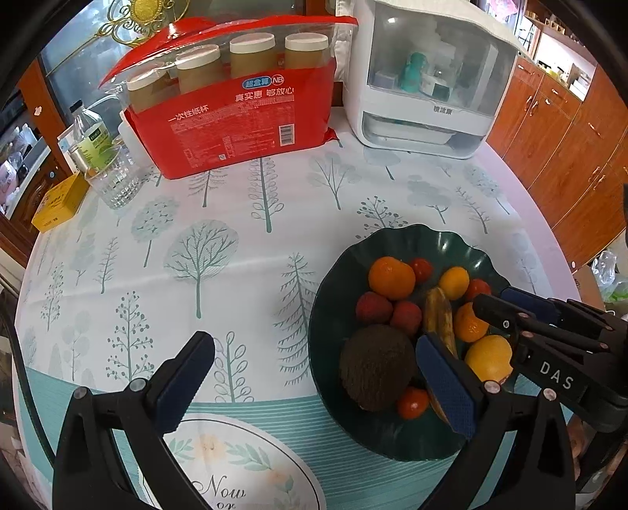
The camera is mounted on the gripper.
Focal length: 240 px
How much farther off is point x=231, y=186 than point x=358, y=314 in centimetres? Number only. 10.8
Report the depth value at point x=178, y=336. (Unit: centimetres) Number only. 21.9
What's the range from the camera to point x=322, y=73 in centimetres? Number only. 23.5
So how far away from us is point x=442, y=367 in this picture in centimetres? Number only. 8.2
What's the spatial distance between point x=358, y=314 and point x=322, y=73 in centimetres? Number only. 29.1
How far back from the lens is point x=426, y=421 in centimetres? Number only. 16.9
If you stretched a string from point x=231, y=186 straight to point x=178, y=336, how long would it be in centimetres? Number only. 21.4
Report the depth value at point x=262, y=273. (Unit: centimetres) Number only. 25.4
